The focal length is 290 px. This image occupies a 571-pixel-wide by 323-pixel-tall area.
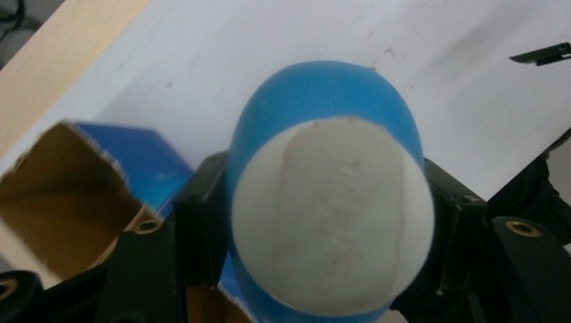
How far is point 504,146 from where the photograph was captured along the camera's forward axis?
391 millimetres

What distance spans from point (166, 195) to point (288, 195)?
0.775 ft

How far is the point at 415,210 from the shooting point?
0.07m

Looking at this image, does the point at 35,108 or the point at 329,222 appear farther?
the point at 35,108

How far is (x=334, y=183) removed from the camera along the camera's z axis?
6.4 cm

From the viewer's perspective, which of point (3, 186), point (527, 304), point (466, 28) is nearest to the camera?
point (527, 304)

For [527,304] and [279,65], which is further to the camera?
[279,65]

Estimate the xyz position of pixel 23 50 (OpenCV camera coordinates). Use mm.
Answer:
(-357, -152, 396)

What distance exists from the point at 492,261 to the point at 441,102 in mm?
369

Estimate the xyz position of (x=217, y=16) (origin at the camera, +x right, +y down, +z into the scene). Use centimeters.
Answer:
(-8.8, -18.8, 37.6)

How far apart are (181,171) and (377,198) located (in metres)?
0.32

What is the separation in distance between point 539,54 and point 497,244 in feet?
0.94

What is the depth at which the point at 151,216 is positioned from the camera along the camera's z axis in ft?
0.76

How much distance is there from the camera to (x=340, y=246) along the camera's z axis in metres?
0.07

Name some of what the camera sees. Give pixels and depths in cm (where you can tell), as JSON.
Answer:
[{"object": "bottle", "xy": [323, 101]}, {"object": "box", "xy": [61, 189], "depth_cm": 30.7}]

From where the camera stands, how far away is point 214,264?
0.08 metres

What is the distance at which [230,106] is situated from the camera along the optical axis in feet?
1.27

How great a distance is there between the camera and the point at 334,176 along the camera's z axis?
6.4cm
